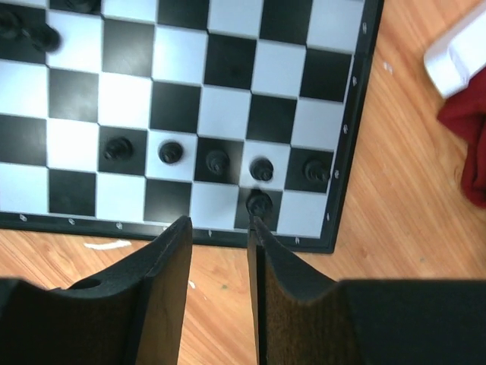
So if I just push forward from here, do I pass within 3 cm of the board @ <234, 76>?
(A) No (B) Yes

B

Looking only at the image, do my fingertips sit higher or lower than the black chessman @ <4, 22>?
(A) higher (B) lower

B

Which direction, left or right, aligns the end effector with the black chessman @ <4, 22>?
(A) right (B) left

B

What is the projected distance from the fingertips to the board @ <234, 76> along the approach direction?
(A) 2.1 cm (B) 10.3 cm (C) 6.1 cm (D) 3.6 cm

B

